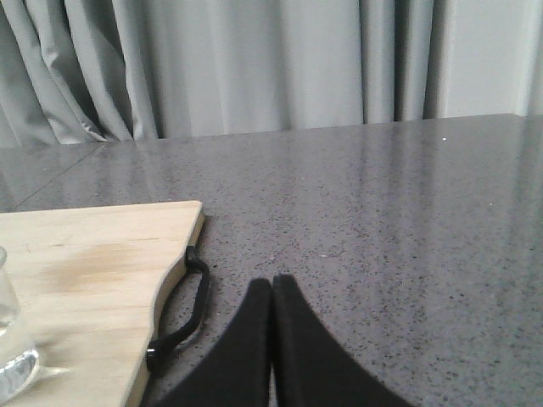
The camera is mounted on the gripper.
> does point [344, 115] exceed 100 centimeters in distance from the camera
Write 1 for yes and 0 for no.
0
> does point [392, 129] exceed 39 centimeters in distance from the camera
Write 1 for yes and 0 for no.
1
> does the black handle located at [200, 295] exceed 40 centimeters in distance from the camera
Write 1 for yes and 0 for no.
0
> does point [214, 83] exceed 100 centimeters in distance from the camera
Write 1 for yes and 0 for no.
0
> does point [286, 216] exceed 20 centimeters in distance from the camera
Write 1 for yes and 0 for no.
1
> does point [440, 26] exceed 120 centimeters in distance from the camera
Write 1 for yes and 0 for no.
0
